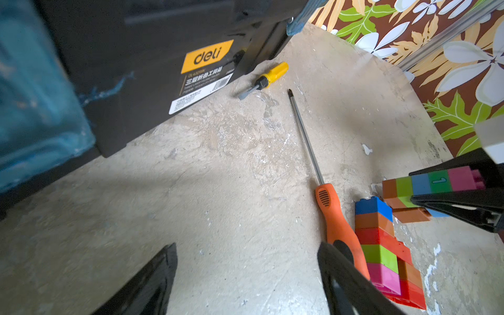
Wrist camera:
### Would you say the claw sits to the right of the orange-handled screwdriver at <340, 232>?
No.

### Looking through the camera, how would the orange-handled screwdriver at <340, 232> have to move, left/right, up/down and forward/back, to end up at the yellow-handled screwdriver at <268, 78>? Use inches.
2.9 in left / 7.1 in up / 2.0 in forward.

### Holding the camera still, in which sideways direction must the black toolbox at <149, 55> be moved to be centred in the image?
Right.

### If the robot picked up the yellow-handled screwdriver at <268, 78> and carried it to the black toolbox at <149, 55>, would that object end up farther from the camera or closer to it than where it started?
Closer.

